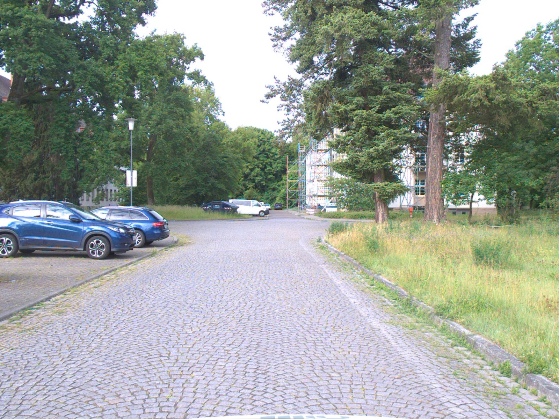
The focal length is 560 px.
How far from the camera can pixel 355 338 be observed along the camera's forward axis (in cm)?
653

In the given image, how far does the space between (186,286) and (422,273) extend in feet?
15.1

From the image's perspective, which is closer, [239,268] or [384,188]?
[239,268]

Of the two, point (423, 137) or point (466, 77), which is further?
point (423, 137)

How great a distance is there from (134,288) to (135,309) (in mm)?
2408

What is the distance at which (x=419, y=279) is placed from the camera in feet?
34.9

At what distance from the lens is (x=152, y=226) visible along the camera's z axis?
20.8m

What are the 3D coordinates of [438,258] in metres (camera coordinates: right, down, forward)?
(3.62, 1.06, 12.89)

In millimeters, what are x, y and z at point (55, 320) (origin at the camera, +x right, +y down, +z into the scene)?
(-3060, 1443, 7704)

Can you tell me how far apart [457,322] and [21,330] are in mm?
5701

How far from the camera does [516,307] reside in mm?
7126

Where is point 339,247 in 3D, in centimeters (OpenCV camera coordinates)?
(207, 125, 1949)

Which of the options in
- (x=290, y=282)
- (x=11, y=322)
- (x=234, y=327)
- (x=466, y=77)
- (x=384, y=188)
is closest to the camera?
(x=234, y=327)

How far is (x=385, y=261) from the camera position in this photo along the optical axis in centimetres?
1371

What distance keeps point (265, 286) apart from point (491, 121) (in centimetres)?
1838

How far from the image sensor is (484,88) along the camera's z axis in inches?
830

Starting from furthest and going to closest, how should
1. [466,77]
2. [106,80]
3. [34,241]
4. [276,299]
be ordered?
[106,80] > [466,77] > [34,241] > [276,299]

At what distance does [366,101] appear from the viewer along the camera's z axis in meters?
28.4

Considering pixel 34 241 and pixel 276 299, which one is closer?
pixel 276 299

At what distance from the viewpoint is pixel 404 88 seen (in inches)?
1111

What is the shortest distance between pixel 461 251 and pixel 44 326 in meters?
10.8

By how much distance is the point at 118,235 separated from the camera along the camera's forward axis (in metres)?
16.2

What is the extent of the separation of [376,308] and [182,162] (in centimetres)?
6307
